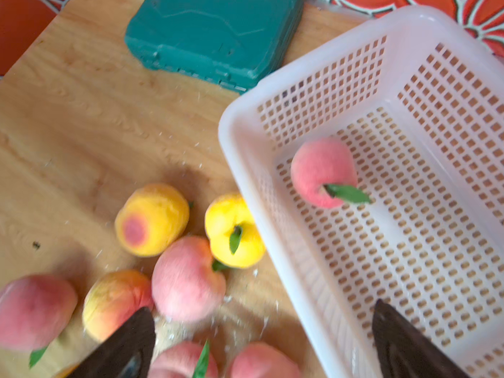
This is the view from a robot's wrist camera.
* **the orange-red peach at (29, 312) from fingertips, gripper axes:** Left 25.8cm, down 15.1cm and forward 11.2cm.
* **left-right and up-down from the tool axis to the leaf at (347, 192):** Right 8.2cm and down 3.3cm.
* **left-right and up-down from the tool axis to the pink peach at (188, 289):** Left 7.6cm and down 10.9cm.
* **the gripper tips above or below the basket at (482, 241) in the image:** Below.
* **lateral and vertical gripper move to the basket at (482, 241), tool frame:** Right 24.6cm and down 9.3cm.
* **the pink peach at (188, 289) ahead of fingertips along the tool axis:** 10.6cm.
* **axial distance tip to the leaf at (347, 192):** 15.3cm.
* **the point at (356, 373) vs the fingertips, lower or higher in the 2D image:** Lower.
